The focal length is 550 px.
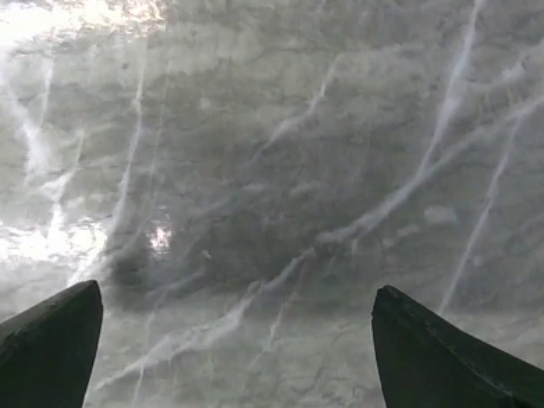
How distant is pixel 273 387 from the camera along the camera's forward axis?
6.71 inches

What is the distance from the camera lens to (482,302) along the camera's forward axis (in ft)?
0.532

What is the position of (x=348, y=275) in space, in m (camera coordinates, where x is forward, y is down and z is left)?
(0.158, 0.021, -0.022)

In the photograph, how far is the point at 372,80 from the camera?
0.461ft

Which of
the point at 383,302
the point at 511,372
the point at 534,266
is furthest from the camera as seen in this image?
the point at 534,266

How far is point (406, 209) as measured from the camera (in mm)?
152

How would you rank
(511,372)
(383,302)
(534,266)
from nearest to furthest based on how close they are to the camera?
(511,372)
(383,302)
(534,266)

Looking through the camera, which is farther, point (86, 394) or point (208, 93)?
point (86, 394)

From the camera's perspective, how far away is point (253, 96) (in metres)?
0.141

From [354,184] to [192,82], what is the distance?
0.050 metres

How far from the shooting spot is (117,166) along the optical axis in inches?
5.75

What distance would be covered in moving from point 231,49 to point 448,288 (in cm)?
9.1

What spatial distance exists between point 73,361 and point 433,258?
0.101 m

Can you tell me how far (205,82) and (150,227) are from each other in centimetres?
4.3

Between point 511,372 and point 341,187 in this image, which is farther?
point 341,187

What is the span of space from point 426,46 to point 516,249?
2.50 inches

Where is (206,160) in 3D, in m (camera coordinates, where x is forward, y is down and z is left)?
(0.146, -0.011, 0.017)

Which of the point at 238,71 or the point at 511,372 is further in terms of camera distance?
the point at 238,71

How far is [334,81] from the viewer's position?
141 millimetres

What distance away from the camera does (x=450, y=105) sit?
0.470 ft

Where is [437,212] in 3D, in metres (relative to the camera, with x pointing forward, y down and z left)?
(0.153, 0.002, -0.046)

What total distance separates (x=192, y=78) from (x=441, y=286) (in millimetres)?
91

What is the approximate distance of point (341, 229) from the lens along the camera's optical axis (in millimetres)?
153
